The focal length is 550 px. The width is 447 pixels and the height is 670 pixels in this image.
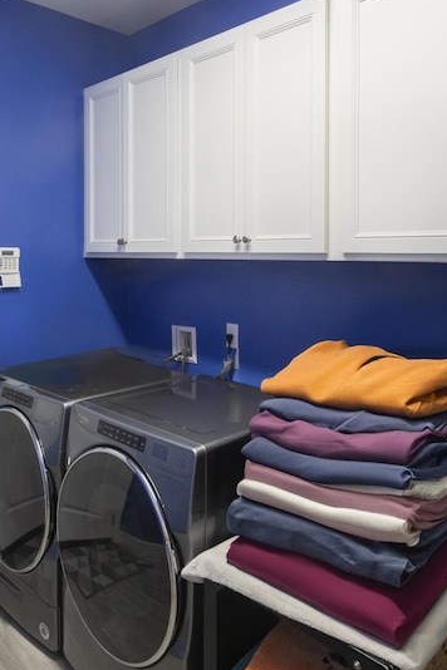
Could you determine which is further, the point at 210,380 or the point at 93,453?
the point at 210,380

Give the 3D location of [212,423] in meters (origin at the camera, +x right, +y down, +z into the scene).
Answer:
(-0.04, 0.25, 1.60)

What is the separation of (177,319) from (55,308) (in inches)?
22.5

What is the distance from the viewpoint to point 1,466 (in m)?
2.04

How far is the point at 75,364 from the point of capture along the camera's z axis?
237 cm

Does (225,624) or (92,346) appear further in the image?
(92,346)

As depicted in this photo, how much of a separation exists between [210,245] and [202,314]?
1.77 ft

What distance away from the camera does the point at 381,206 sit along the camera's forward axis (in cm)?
145

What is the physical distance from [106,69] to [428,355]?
2.03 m

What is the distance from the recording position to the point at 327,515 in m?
1.16

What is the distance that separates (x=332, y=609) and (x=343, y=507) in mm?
189

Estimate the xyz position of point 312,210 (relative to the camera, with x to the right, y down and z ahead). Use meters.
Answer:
(0.25, -0.37, 1.59)

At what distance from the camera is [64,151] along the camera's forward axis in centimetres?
244

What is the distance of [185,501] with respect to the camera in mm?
1378

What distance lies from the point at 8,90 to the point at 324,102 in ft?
4.78

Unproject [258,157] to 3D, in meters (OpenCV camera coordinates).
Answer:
(0.11, -0.57, 1.71)

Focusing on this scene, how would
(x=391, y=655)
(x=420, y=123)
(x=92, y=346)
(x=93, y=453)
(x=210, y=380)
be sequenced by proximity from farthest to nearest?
(x=92, y=346) → (x=210, y=380) → (x=93, y=453) → (x=420, y=123) → (x=391, y=655)

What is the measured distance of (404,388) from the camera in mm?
1221

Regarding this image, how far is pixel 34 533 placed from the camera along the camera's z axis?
6.12 ft

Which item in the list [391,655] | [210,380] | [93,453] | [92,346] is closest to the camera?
[391,655]

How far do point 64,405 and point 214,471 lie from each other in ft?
1.97

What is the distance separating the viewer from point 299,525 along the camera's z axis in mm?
1203

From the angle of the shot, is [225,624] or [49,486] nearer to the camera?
[225,624]
